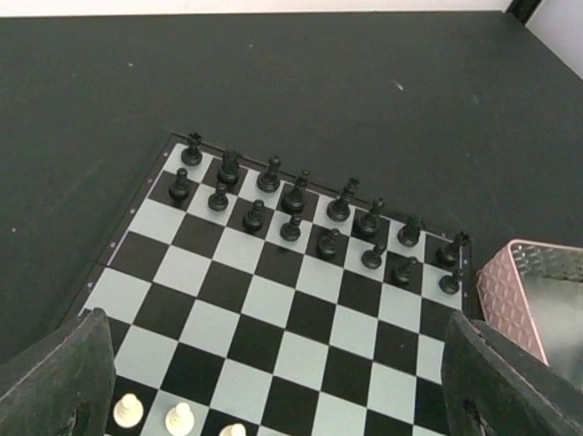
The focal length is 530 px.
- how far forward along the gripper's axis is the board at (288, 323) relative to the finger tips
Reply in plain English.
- 7.9 in forward.
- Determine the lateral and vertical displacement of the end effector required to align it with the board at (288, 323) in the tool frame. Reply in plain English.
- You'd move 0.2 in right and 7.0 in down.
